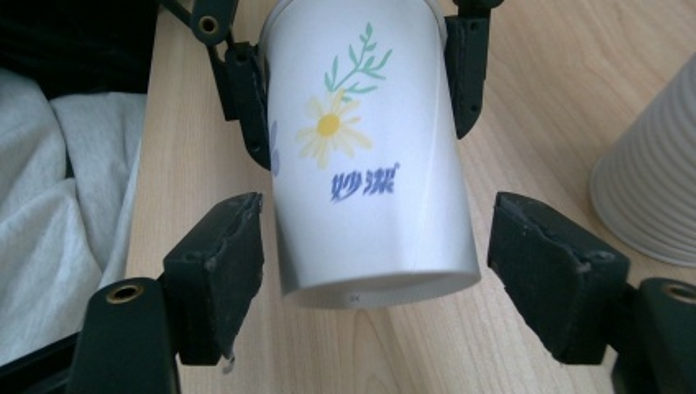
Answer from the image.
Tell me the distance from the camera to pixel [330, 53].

0.080 m

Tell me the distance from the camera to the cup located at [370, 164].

0.084 m

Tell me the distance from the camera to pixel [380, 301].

0.097 m

